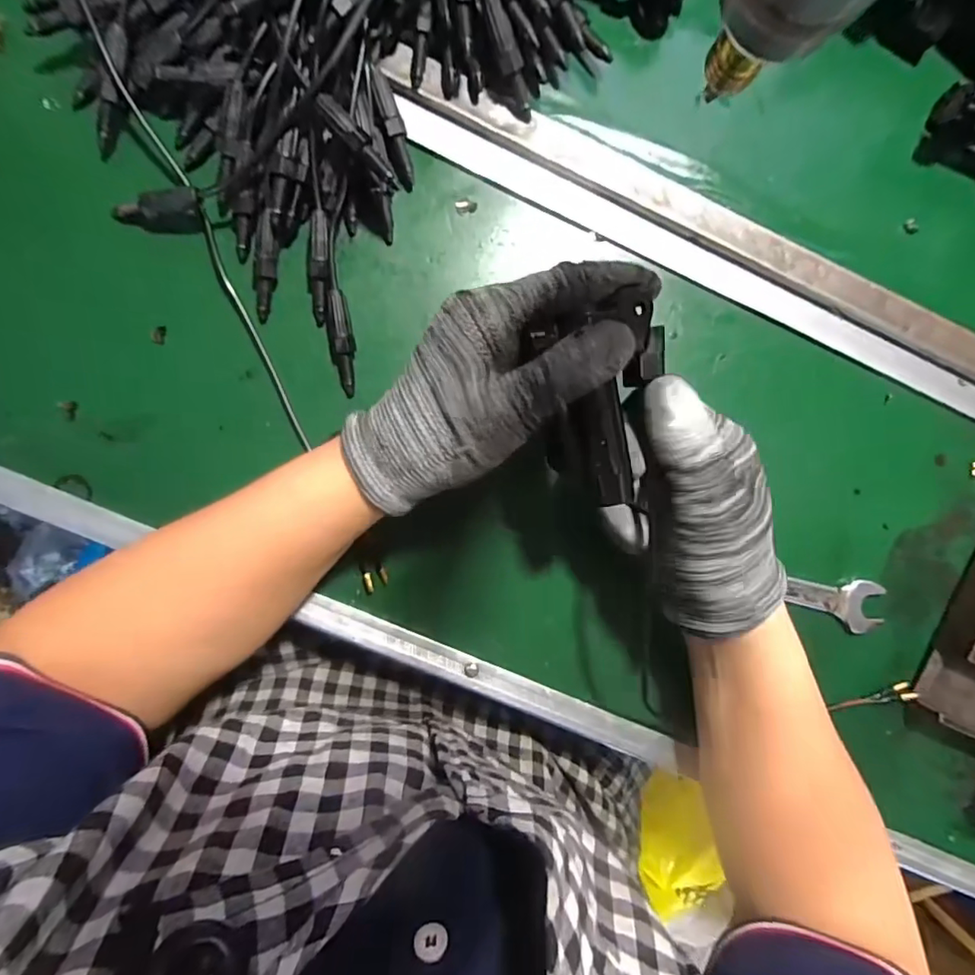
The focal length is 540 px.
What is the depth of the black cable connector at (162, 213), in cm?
27.7
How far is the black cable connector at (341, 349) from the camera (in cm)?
29.0
